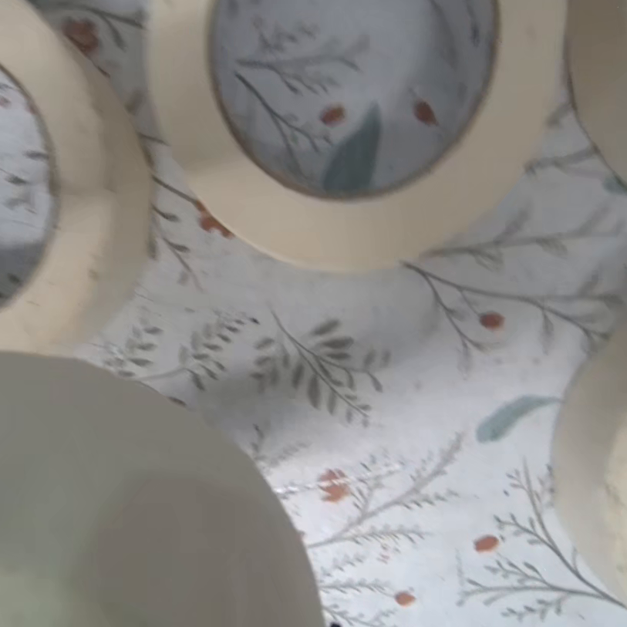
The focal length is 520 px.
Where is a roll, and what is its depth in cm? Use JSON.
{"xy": [354, 48], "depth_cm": 18.0}
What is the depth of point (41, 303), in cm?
16.5
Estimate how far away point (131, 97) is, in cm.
19.0
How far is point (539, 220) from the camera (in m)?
0.182
